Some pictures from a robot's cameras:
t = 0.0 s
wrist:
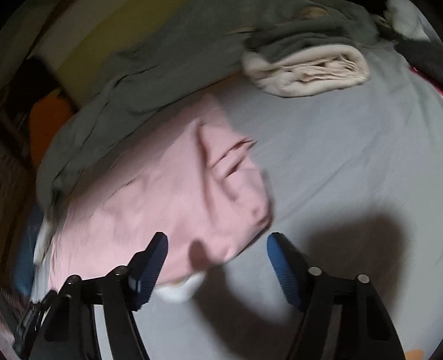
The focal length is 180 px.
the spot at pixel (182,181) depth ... 0.177 m
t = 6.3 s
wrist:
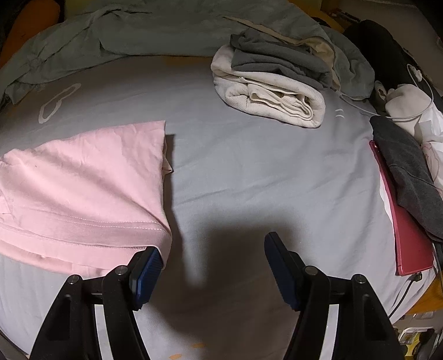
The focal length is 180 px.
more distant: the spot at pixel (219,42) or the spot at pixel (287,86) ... the spot at pixel (219,42)
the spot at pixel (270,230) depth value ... 0.150 m
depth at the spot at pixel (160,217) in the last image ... 0.130 m
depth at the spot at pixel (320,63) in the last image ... 0.184 m
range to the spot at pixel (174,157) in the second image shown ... 0.182 m
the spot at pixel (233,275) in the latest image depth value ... 0.128 m
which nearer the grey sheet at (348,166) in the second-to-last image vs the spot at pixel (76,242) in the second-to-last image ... the grey sheet at (348,166) in the second-to-last image
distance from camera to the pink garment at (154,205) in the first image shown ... 0.183 m
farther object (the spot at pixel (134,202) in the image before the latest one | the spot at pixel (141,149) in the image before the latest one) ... the spot at pixel (141,149) in the image before the latest one
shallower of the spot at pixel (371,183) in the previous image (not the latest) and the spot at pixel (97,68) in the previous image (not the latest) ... the spot at pixel (371,183) in the previous image (not the latest)
